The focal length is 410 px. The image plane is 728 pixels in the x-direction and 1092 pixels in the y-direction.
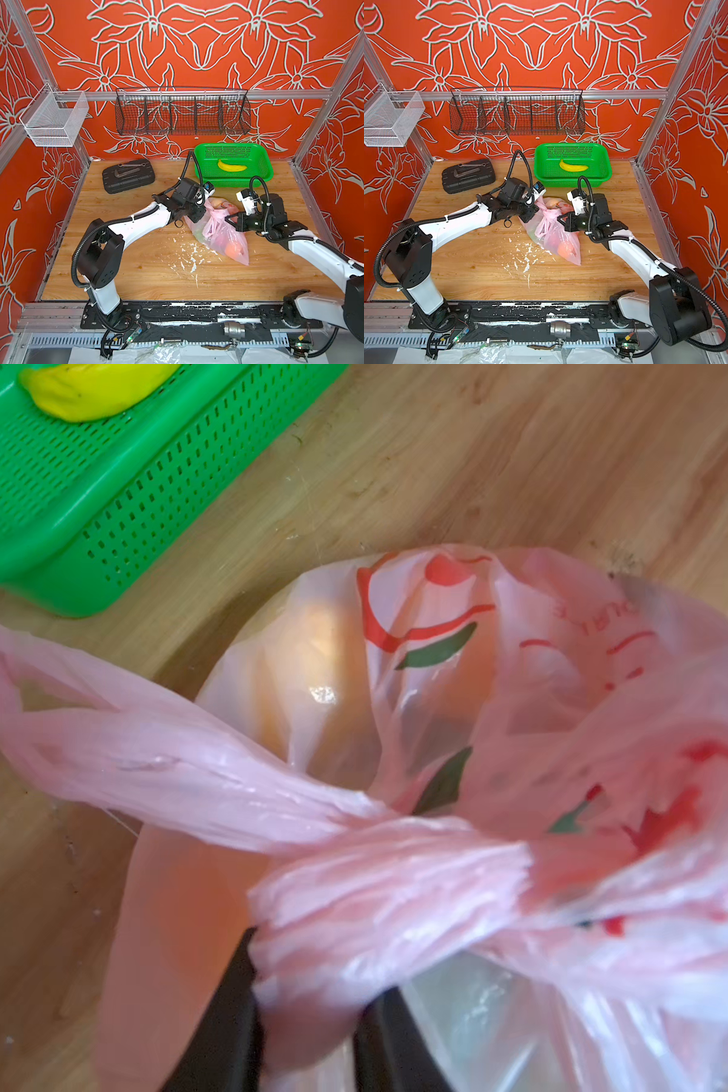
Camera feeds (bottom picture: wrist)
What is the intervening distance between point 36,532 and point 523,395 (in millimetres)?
347

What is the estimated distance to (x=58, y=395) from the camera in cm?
25.1

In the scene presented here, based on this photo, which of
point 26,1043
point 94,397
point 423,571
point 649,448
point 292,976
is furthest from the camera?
point 649,448

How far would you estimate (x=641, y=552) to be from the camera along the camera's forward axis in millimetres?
294

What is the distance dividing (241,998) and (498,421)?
374 millimetres

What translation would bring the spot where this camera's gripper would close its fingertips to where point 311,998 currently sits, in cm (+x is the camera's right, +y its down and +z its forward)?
(0.5, -0.3, -2.1)

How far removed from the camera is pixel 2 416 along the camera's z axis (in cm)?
26.8

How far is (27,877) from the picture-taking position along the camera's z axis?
20.1 centimetres

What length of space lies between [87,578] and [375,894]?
0.728 ft

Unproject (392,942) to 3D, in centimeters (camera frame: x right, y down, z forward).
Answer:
(0.4, 3.7, 7.8)

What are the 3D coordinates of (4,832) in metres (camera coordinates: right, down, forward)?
(-0.204, 0.056, 0.205)

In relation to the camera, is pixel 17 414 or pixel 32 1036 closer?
pixel 32 1036

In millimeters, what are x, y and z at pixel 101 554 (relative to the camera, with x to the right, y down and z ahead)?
(-140, -86, 196)

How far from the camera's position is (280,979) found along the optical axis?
0.241ft

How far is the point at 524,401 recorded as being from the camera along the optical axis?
32.2 cm

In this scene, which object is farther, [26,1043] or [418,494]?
[418,494]

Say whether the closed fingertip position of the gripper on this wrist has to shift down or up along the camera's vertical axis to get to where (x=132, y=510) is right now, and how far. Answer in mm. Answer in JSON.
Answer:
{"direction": "up", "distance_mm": 155}

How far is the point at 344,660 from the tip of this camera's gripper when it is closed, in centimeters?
10.6

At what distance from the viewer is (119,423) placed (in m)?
0.276

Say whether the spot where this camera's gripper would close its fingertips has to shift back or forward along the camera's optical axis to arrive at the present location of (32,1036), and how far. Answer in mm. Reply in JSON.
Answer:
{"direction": "forward", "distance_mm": 90}

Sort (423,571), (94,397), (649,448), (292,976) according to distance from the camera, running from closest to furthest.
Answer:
(292,976) < (423,571) < (94,397) < (649,448)

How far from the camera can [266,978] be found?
0.072m

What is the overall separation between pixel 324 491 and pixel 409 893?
0.278 m

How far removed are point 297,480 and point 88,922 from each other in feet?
0.960

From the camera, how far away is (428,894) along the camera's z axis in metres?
0.082

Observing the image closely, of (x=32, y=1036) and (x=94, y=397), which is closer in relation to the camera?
(x=32, y=1036)

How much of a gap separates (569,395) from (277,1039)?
41.9 centimetres
